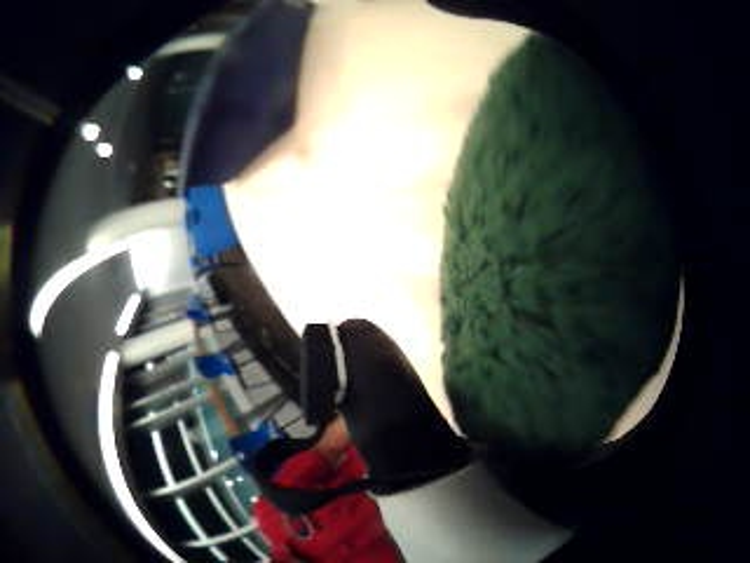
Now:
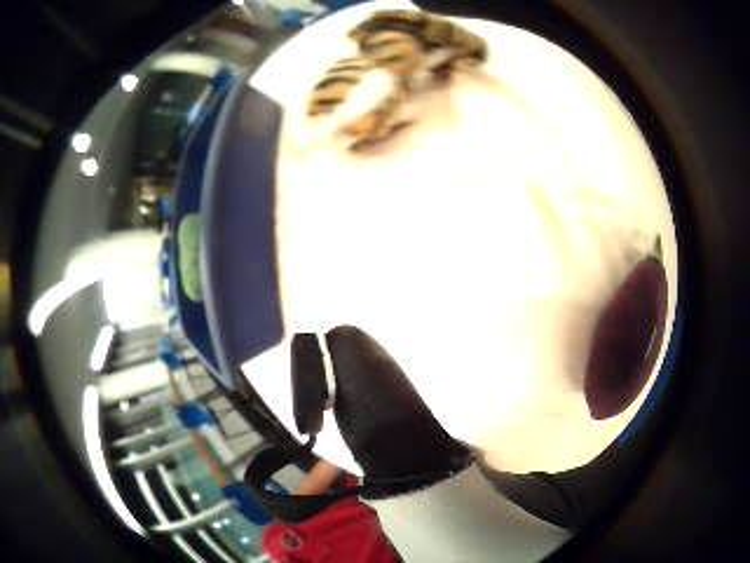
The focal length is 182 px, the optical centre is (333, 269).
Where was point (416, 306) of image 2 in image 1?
out of view
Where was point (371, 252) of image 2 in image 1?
out of view
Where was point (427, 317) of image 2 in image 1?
out of view
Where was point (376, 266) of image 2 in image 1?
out of view
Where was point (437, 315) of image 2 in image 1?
out of view
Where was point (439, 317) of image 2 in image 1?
out of view
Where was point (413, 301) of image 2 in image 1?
out of view
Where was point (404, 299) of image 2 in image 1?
out of view
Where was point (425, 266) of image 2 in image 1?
out of view
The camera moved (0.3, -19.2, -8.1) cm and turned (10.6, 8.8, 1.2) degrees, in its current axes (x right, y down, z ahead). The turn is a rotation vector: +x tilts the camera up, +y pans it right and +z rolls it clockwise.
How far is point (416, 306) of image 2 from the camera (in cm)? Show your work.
In image 1: out of view, so can't triangulate
Depth ≈ 14.4 cm
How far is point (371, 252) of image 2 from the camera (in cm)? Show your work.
In image 1: out of view, so can't triangulate
Depth ≈ 16.1 cm
